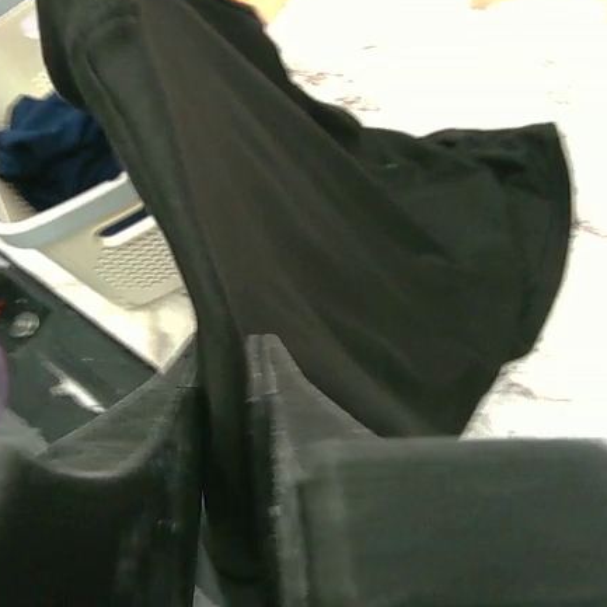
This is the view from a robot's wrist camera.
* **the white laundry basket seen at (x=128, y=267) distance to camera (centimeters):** 51.9
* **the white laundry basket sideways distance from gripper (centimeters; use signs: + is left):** 11.0
